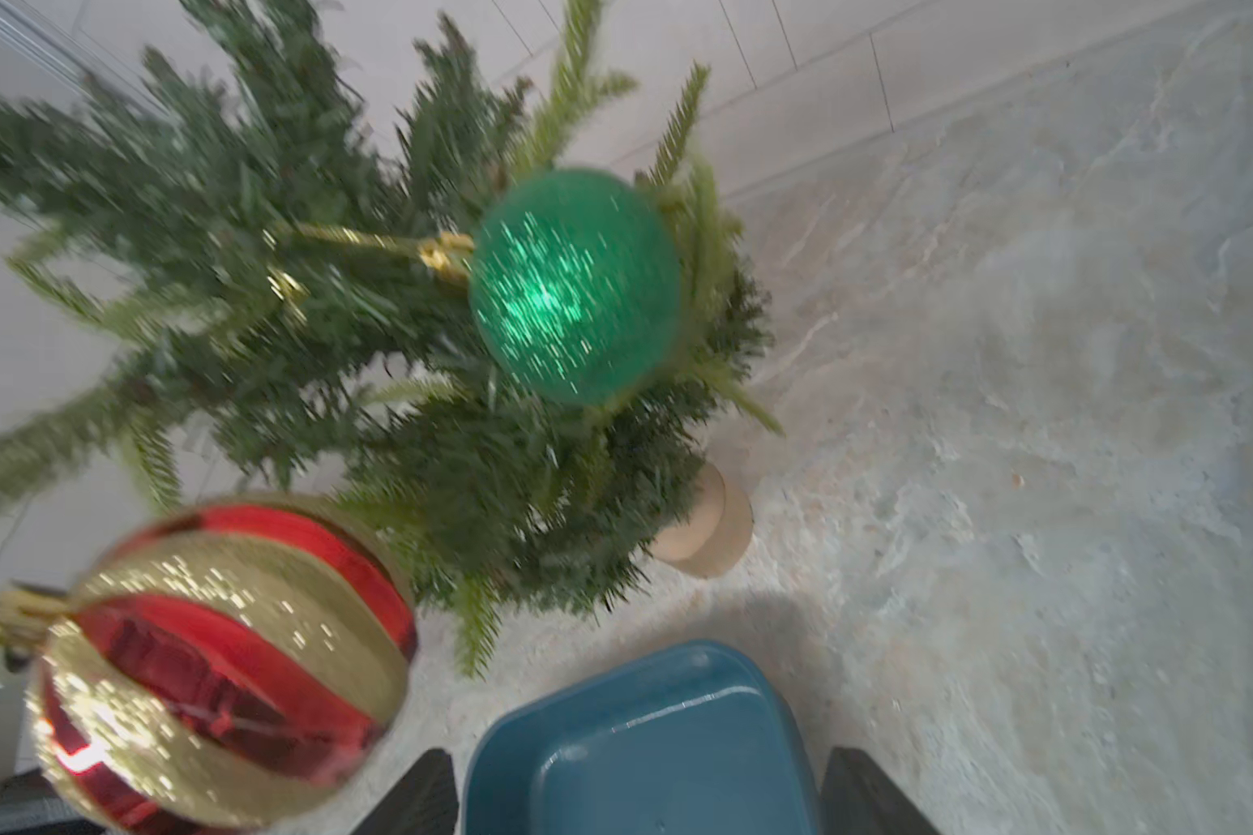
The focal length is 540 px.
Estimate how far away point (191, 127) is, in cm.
19.6
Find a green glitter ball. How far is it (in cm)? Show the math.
Location: (577, 278)
Opposite edges: (482, 332), (670, 238)
Size in pixels = sqrt((670 - 482)^2 + (332 - 238)^2) = 210 px
Physical size: about 5.5 cm
Distance = focal length * physical size / size in pixels = 540 * 5.5 / 210 = 14.1 cm
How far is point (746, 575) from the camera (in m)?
0.405
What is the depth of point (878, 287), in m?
0.429
